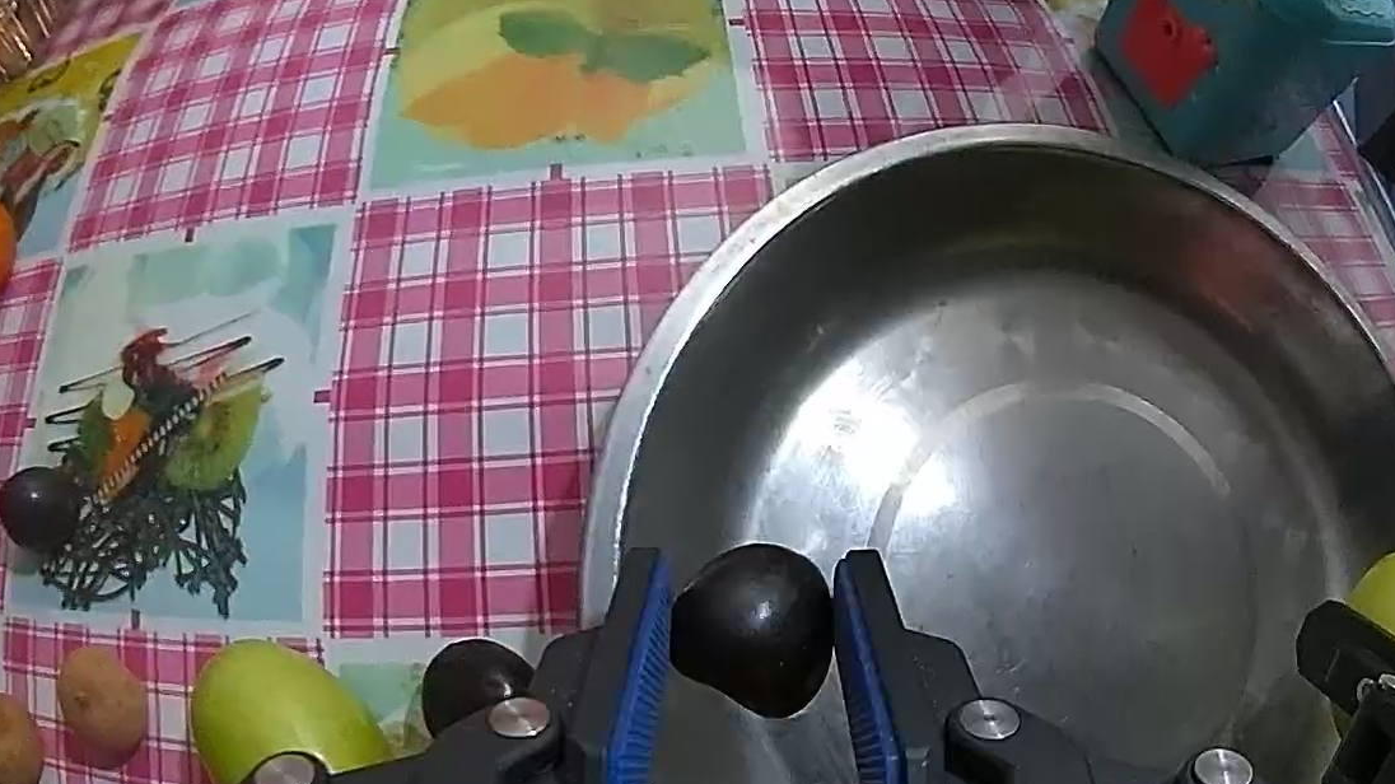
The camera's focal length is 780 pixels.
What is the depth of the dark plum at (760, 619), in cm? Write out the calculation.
True span ≈ 2.5 cm
Edges: (721, 694), (797, 552)
Span in the image = √((797 − 721)² + (694 − 552)²) = 161 px
Depth = focal length × true span / span in the image = 780 × 2.5 / 161 = 12.1 cm
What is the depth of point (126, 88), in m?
0.225
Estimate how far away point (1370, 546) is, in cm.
17.1
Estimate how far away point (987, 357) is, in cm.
20.1
